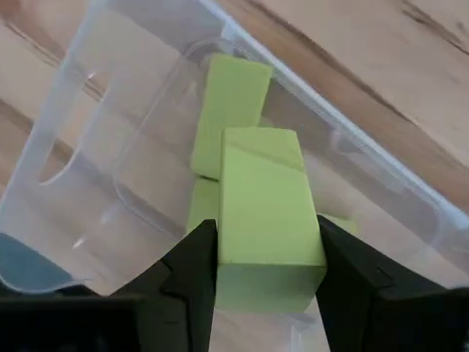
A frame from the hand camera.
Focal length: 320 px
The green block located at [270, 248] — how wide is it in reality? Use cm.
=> 2.9
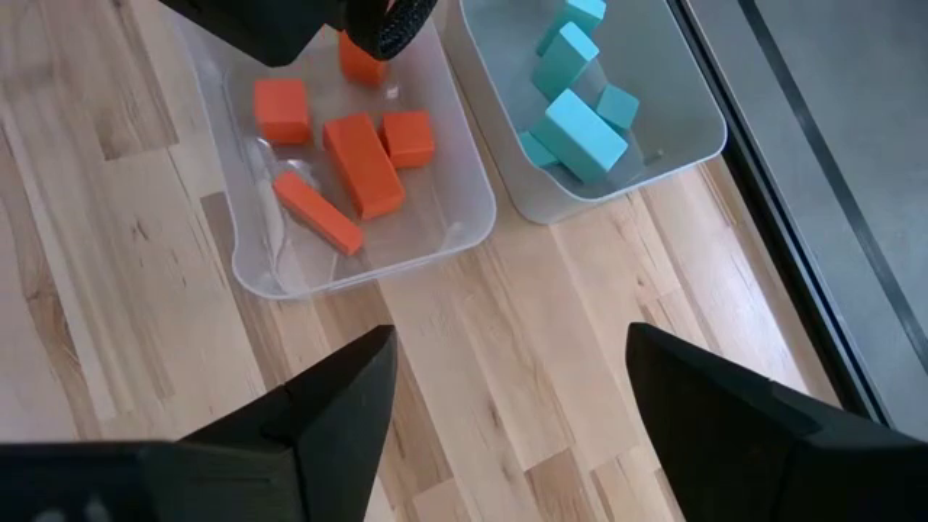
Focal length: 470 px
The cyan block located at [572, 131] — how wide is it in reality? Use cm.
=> 3.9
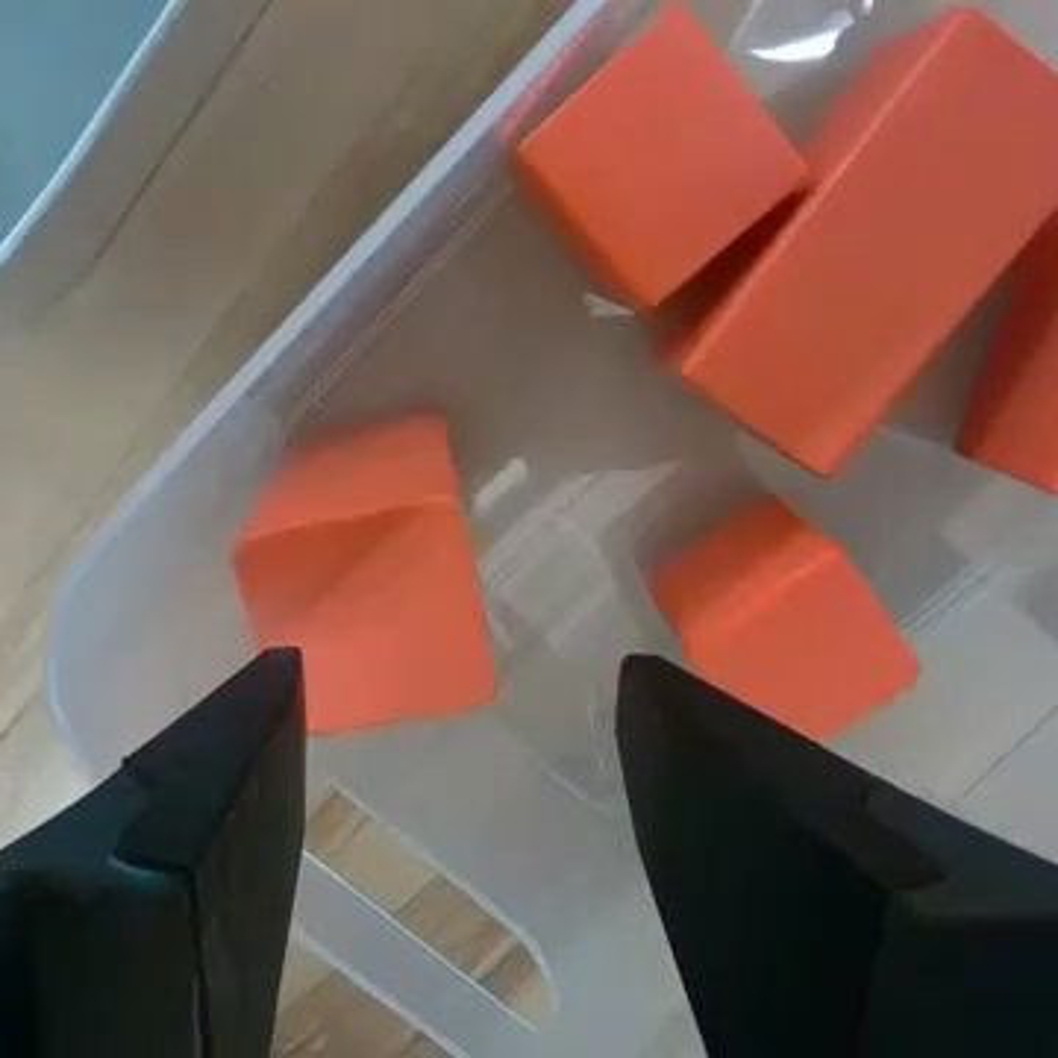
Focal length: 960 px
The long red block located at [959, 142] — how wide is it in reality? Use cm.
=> 3.0
